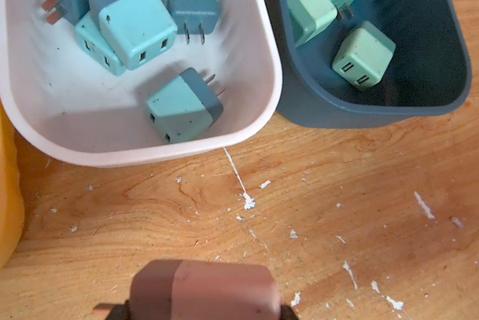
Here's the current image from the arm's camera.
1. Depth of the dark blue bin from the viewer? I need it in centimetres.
approximately 27.6 centimeters
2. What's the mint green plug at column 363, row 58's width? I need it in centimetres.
approximately 4.5 centimeters
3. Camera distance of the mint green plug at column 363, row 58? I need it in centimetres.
approximately 25.2 centimeters
